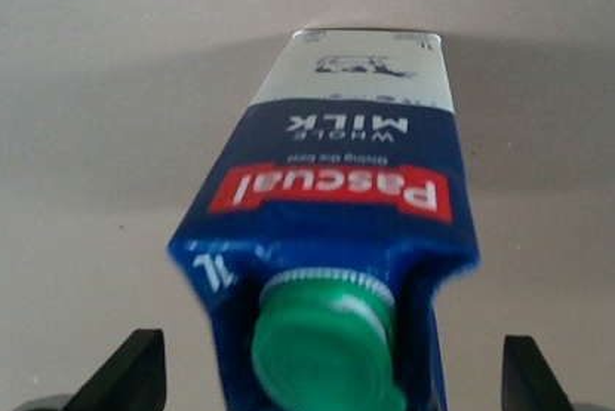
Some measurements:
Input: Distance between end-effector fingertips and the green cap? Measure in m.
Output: 0.052 m
